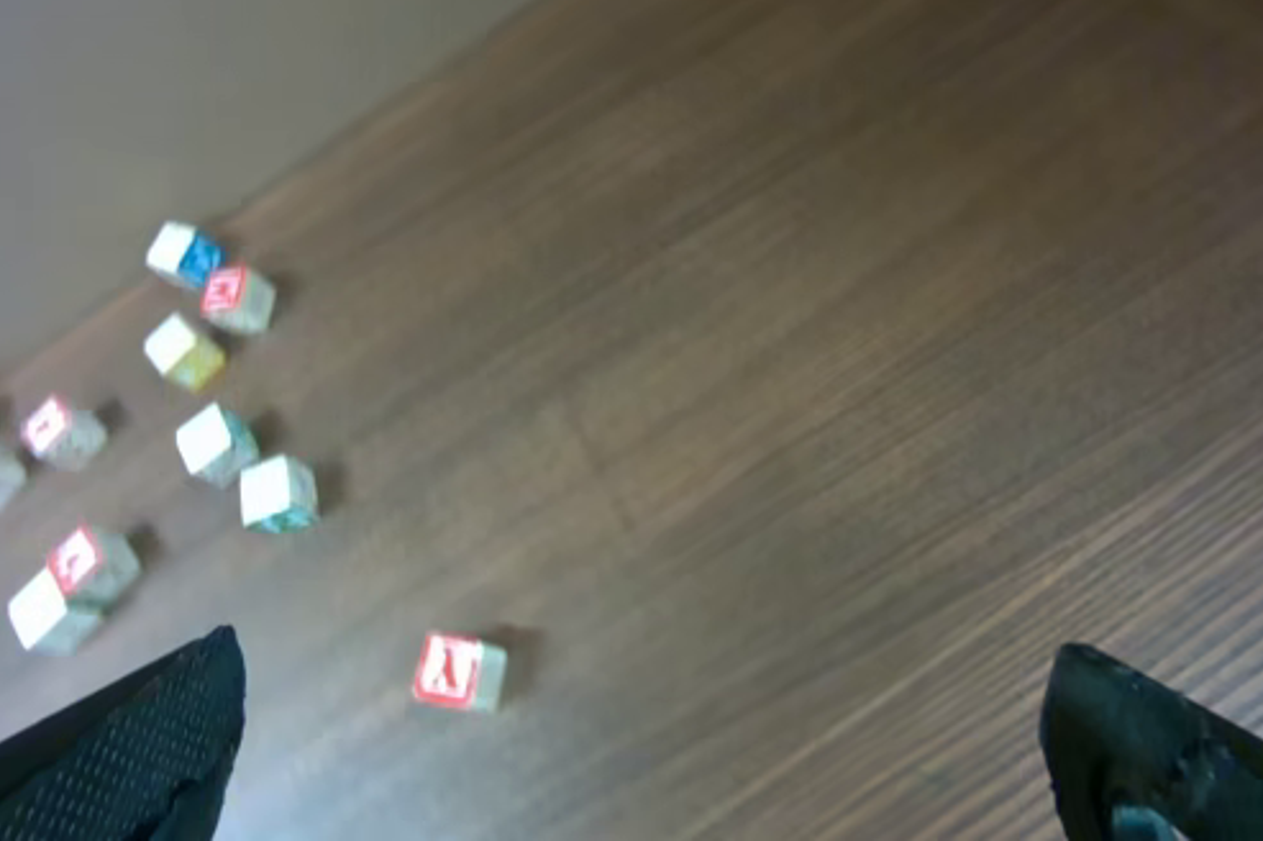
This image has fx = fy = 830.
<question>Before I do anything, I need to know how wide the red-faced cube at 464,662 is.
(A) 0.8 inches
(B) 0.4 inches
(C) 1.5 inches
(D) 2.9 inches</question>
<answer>C</answer>
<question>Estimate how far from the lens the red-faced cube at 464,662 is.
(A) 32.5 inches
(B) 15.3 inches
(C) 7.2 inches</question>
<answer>B</answer>
